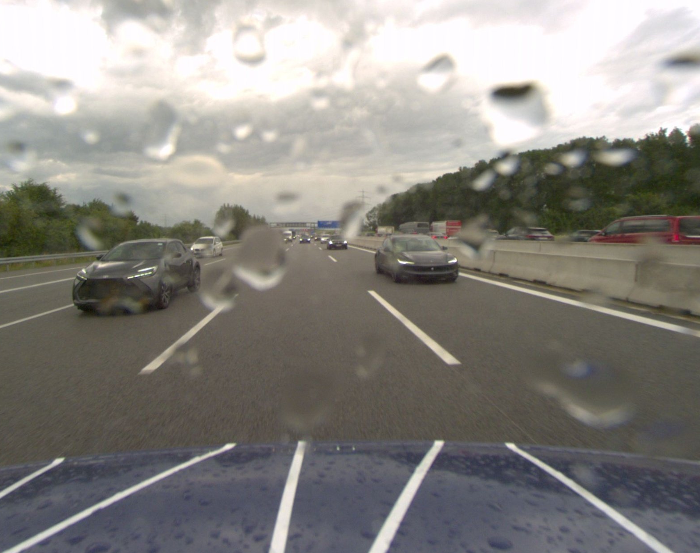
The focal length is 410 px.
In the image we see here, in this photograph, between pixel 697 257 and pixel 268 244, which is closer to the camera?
pixel 697 257

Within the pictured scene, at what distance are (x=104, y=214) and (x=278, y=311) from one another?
57649 millimetres

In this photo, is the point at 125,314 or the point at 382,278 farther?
the point at 382,278

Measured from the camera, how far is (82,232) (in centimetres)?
4486

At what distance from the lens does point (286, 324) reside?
7510 millimetres

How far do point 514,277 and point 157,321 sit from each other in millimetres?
10386

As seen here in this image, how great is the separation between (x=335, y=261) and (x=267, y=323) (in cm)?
1511

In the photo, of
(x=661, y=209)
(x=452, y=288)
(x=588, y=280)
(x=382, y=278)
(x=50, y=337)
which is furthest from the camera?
(x=661, y=209)

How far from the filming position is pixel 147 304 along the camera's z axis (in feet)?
25.9

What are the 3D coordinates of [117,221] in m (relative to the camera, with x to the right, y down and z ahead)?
(-34.29, -7.96, 55.19)

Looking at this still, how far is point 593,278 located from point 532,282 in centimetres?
223

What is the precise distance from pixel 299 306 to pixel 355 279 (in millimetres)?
5323

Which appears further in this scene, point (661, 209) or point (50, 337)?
point (661, 209)

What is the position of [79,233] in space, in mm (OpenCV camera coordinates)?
(-31707, -4918, 43498)

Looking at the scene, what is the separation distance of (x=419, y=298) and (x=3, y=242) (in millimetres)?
38748

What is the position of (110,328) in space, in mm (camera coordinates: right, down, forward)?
(-4506, 982, 7196)

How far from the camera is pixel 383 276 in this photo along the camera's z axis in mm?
15213

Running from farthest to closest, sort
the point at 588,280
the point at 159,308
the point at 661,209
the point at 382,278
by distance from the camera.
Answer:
the point at 661,209, the point at 382,278, the point at 588,280, the point at 159,308

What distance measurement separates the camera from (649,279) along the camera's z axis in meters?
8.49

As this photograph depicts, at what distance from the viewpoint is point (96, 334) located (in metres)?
6.76

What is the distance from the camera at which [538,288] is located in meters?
12.0

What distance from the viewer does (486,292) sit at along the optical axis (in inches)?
431

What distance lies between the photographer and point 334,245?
136 feet
